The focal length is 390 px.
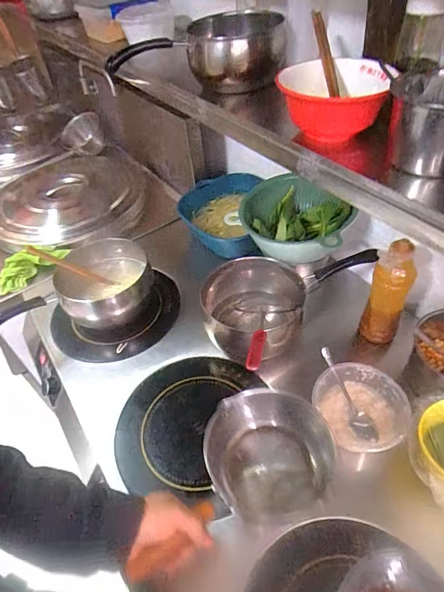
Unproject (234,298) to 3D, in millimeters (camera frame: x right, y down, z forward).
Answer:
(26, 5, 842)

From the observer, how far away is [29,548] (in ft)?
1.328

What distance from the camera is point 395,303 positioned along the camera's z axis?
677 millimetres

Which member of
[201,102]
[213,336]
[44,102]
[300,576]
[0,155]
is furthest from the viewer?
[44,102]

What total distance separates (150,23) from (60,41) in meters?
0.345

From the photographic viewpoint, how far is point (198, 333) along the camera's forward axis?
0.809 meters

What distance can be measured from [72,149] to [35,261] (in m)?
0.521

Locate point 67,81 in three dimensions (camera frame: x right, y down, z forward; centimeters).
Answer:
(-48.4, -67.1, 122.9)

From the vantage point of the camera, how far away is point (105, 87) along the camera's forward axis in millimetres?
1087

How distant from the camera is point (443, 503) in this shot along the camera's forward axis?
0.508 m

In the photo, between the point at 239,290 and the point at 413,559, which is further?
the point at 239,290

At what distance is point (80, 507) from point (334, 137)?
0.538m

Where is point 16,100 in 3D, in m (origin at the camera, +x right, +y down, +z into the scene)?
(-0.767, -0.727, 1.461)

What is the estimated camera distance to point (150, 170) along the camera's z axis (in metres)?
1.201

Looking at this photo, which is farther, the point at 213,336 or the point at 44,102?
the point at 44,102

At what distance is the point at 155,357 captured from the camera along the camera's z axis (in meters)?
0.801

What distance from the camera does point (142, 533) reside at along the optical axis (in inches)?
17.49

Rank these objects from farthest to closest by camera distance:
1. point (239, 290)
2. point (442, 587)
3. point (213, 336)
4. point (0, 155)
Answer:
point (0, 155) > point (239, 290) > point (213, 336) > point (442, 587)

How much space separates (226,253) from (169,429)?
436 millimetres

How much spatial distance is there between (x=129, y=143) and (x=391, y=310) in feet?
3.032

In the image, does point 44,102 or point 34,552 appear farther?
point 44,102

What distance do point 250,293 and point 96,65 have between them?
740mm

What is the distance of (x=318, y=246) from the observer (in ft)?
2.270
